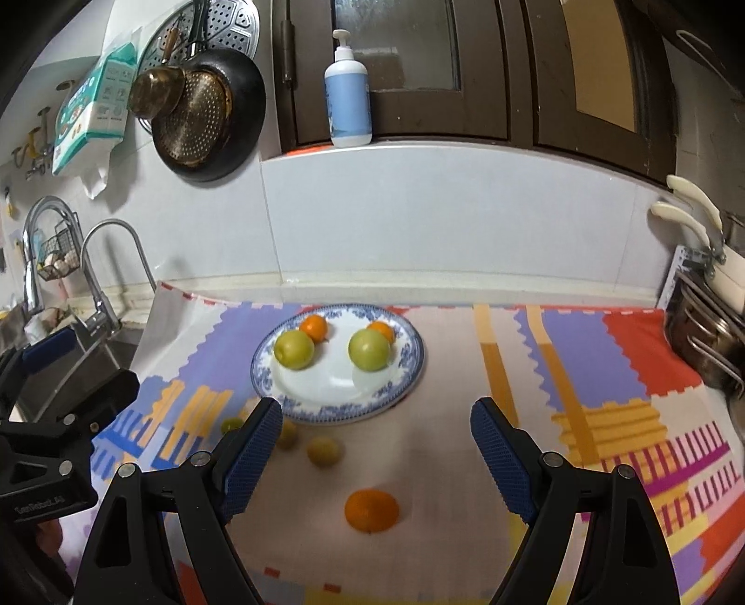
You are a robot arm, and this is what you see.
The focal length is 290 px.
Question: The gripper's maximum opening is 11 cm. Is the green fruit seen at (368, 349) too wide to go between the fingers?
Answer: No

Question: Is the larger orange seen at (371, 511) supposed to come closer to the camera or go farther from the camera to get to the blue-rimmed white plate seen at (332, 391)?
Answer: Farther

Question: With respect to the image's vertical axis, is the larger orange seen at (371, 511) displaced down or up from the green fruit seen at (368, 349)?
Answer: Down

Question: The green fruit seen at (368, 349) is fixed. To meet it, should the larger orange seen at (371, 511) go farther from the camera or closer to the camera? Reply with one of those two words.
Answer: Farther

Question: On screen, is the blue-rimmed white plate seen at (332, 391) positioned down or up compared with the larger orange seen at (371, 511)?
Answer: Up

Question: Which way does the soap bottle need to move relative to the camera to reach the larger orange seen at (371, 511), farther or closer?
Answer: Closer

